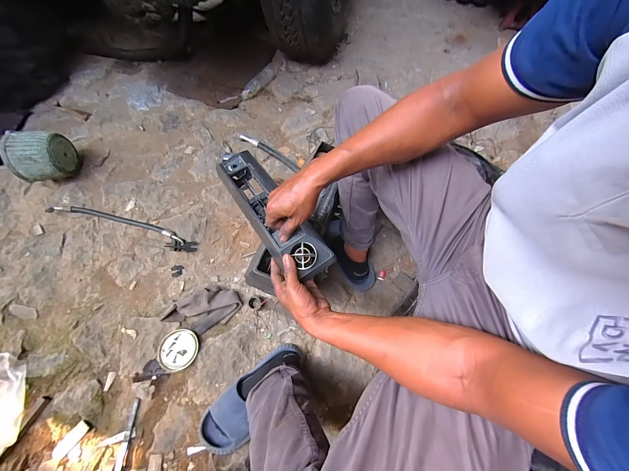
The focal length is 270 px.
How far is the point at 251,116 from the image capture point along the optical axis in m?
1.20

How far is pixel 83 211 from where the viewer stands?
0.94 m

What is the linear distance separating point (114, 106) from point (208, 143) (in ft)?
1.60

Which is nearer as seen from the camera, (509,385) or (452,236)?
(509,385)

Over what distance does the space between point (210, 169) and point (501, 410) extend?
41.58 inches

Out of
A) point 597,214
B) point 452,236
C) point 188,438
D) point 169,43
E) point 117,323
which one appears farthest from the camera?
point 169,43

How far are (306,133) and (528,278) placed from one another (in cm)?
102.1

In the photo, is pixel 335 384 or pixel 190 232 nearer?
pixel 335 384

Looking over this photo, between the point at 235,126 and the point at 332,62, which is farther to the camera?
the point at 332,62

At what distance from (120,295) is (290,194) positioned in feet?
2.35

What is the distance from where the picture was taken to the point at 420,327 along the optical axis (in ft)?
1.14

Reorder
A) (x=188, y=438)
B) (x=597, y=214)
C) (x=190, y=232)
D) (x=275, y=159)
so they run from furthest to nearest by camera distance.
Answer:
1. (x=275, y=159)
2. (x=190, y=232)
3. (x=188, y=438)
4. (x=597, y=214)

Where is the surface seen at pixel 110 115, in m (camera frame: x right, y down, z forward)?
(-0.878, -0.519, 1.153)

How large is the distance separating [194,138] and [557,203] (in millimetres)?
1196

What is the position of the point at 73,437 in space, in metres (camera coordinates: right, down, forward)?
(-0.586, 0.490, 0.649)

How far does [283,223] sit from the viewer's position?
1.586 ft

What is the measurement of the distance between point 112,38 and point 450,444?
6.456 ft

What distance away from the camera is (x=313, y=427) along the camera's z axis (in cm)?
42.9

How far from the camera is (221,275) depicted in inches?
33.71

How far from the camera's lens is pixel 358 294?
0.82 metres

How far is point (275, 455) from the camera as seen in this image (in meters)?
0.38

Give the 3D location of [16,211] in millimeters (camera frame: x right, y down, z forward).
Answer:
(-1035, -85, 928)

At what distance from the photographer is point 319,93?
1266 mm
